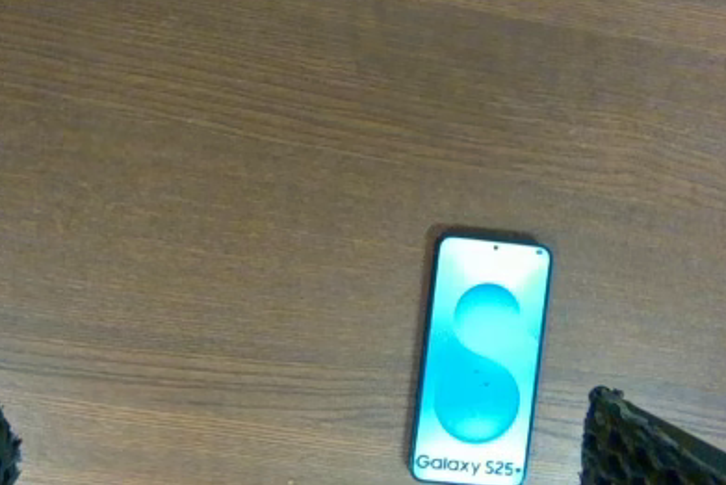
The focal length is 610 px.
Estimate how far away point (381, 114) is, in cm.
38.4
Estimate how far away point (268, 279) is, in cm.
38.0
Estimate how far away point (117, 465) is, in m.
0.374
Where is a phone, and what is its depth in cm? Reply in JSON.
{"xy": [492, 270], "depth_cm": 38.1}
